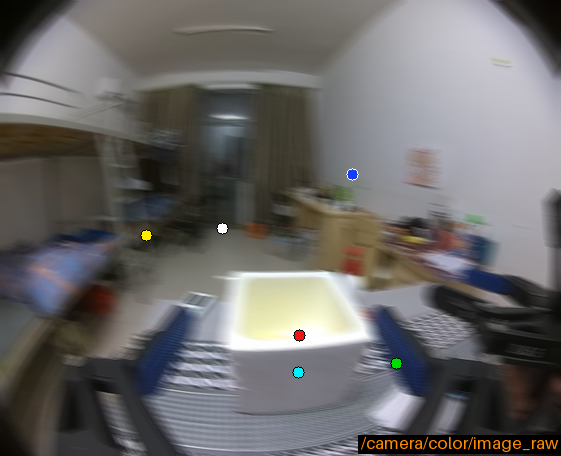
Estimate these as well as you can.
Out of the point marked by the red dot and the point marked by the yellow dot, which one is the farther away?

The point marked by the yellow dot.

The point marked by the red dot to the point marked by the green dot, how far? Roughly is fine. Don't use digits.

Three hundred twenty-nine millimetres.

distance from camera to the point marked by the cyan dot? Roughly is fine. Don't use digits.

Two hundred sixteen millimetres.

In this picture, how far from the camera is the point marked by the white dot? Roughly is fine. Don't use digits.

Three thousand nine hundred twenty-nine millimetres.

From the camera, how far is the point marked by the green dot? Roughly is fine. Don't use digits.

Seventy-four millimetres.

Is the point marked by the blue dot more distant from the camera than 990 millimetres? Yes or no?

Yes.

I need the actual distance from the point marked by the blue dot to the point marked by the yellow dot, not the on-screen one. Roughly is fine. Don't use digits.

Two thousand nine hundred thirty-eight millimetres.

